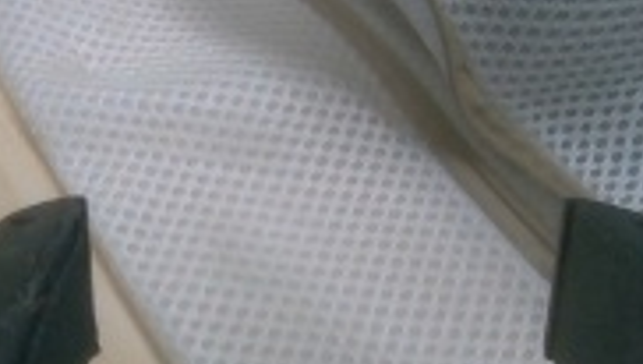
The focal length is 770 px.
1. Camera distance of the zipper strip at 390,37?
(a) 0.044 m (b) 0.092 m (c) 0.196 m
(c)
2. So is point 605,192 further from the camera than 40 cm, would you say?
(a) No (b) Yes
(a)
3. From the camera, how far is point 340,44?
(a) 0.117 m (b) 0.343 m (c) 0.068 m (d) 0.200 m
(d)
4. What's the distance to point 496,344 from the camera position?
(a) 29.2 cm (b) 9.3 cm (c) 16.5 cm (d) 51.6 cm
(c)
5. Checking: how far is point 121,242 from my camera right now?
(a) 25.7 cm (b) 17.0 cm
(b)
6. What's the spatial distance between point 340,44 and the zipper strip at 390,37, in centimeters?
1.3 cm
